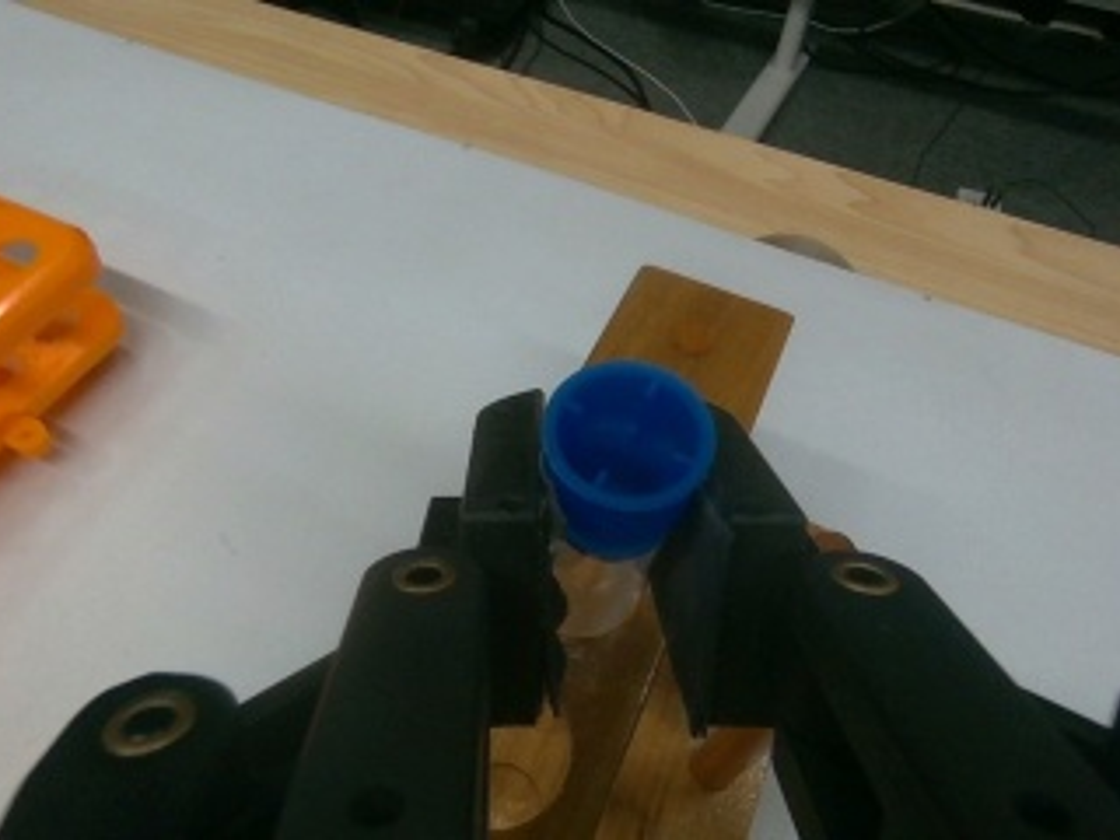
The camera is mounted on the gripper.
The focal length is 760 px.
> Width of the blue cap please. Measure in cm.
1.8 centimetres
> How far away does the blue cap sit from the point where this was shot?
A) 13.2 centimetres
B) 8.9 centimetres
B)
